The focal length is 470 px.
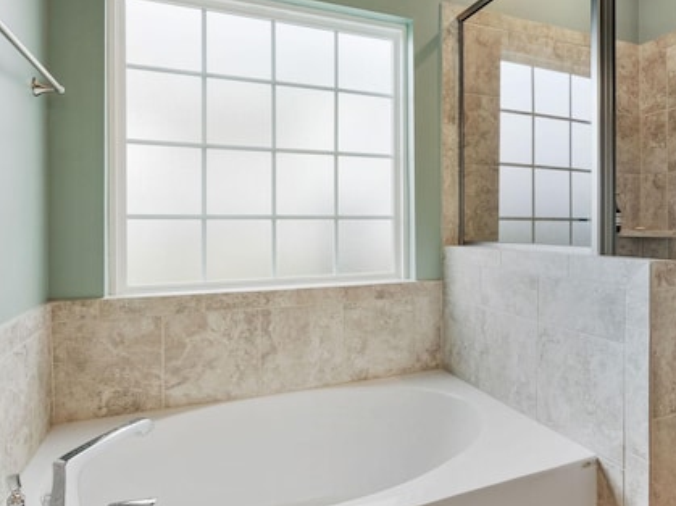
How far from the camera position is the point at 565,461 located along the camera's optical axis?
1.33 meters

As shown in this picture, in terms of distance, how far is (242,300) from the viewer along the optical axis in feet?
6.28

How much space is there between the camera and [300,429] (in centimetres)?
191

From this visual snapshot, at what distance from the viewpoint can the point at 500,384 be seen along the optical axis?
1807 millimetres

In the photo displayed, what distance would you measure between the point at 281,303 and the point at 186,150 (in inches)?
28.2

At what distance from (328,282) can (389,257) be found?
0.32m

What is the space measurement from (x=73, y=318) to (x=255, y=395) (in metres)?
0.70

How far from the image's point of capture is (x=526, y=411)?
1.66m

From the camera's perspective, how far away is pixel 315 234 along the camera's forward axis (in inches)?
83.8

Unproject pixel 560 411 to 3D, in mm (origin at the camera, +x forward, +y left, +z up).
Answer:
(1505, -739, -525)

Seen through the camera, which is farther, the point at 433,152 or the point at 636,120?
the point at 433,152

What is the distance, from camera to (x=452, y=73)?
2120 mm

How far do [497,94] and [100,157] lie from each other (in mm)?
1601

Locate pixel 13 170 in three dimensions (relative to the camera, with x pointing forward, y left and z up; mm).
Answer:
(1435, 881, 234)

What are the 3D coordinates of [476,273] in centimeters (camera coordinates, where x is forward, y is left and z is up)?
(194, -59, -8)

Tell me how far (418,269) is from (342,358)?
52 cm

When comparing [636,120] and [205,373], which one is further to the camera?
[205,373]

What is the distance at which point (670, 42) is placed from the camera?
1675mm

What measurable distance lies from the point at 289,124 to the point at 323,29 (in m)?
0.46

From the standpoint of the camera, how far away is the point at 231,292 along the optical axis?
191 centimetres
